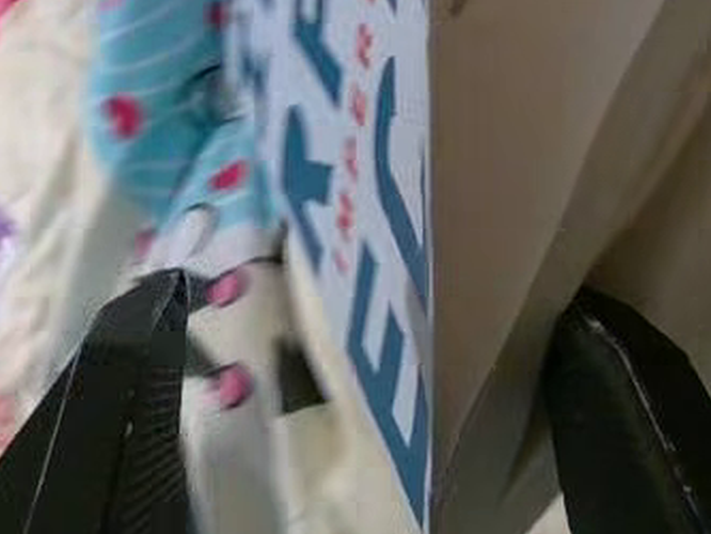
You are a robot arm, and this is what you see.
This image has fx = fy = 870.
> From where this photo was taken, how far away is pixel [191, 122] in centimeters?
Roughly 27 centimetres from the viewpoint.
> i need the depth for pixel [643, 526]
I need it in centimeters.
It's about 8 centimetres away.
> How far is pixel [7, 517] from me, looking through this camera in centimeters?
Roughly 7 centimetres from the viewpoint.
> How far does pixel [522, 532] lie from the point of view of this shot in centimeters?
I'd estimate 12 centimetres.
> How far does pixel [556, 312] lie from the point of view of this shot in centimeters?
Around 9 centimetres.
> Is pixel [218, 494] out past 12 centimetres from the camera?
Yes.
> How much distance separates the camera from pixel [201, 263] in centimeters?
Pixel [201, 263] sits about 24 centimetres away.
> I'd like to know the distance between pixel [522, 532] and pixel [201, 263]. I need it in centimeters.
It's about 14 centimetres.
